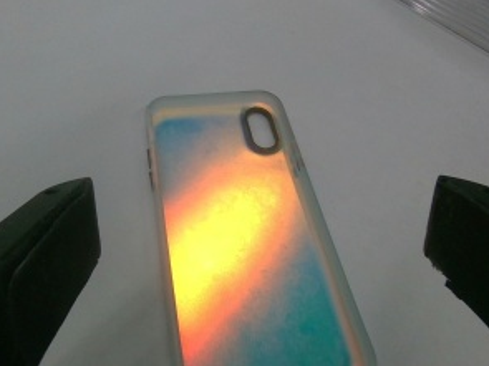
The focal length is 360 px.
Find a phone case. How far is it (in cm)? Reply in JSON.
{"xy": [247, 244], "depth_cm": 16.1}
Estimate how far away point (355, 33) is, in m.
0.264
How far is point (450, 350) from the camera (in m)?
0.149
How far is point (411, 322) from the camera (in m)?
0.153
